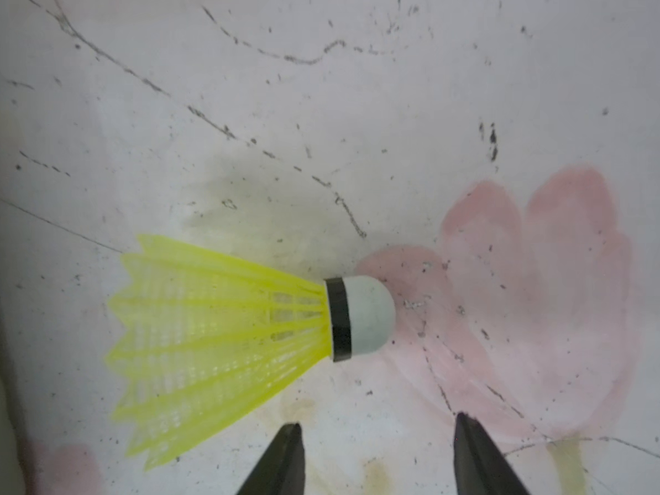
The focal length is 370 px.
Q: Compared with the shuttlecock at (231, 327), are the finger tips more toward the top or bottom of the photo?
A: bottom
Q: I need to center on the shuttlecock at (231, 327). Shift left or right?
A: left
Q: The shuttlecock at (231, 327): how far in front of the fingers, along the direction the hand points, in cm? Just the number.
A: 4.9
